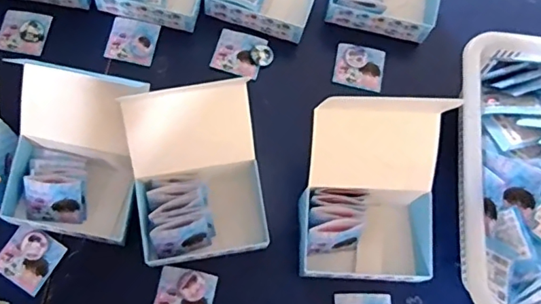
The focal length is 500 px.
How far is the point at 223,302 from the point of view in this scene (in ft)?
2.043

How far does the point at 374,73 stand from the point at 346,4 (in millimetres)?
105

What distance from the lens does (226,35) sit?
2.387ft

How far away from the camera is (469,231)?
0.594m

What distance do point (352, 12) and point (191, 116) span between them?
298 millimetres

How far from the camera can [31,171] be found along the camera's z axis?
1.939ft

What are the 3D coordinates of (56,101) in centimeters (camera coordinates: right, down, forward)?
(-24.5, -5.7, 55.0)

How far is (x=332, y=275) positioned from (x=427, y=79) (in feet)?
1.177

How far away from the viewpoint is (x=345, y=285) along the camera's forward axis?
2.092ft

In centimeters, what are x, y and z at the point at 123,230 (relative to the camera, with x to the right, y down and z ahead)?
(-17.7, 9.4, 59.1)

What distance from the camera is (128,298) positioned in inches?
24.21

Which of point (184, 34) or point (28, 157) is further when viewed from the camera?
point (184, 34)

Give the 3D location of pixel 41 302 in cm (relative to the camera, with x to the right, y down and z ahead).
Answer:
(-28.0, 18.3, 59.8)

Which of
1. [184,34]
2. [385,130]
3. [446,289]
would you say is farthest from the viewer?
[184,34]

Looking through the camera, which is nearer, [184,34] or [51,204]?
[51,204]

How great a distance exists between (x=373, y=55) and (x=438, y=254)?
0.285 meters

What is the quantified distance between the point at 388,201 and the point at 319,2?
303 millimetres

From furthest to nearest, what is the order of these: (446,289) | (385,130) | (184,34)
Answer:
(184,34), (446,289), (385,130)

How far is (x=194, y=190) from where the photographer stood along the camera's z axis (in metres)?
0.595

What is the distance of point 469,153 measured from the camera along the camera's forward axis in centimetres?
61.3

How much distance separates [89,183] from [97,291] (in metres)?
0.134

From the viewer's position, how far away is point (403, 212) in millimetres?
669
